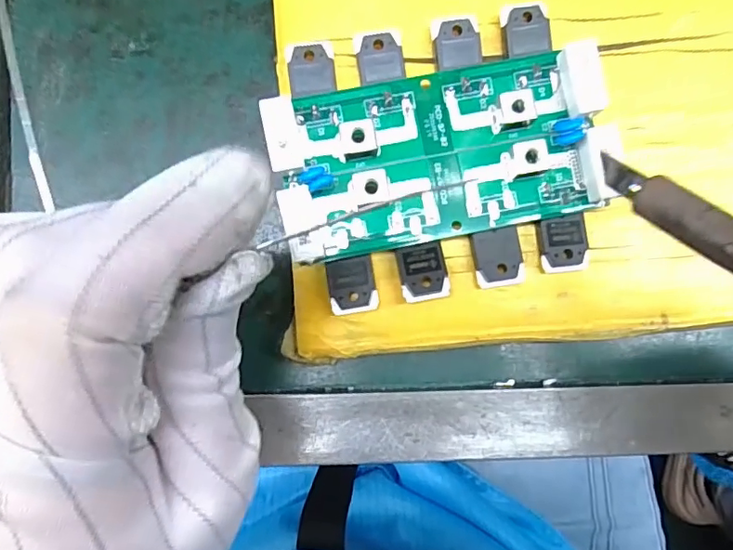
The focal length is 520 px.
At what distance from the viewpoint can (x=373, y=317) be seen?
0.577ft

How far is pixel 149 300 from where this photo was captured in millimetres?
94

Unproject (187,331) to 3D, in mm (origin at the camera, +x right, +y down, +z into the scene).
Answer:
(-37, 12, 109)

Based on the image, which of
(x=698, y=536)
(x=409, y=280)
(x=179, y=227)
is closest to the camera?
(x=179, y=227)

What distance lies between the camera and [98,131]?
19.3 centimetres

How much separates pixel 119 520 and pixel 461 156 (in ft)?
0.440

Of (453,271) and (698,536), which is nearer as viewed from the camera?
(453,271)

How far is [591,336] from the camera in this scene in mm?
177

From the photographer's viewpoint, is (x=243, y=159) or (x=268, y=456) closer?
(x=243, y=159)

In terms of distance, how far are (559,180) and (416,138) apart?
0.049 m

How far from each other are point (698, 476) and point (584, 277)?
0.919ft

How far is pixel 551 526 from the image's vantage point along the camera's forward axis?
13.24 inches

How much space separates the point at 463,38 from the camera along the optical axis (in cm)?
17.2

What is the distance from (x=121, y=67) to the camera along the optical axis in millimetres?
192

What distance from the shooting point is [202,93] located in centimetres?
19.3

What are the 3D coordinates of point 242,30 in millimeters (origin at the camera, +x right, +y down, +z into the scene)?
(-45, -90, 194)

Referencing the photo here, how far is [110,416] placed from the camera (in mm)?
92

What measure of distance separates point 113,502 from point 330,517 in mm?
200

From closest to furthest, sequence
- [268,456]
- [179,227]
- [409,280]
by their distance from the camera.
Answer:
[179,227] < [409,280] < [268,456]

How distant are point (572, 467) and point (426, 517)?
105 mm

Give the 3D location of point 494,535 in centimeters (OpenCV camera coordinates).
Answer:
(7.7, 15.5, 31.0)

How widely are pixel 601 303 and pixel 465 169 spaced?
6.5cm

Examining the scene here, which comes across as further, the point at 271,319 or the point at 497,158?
the point at 271,319
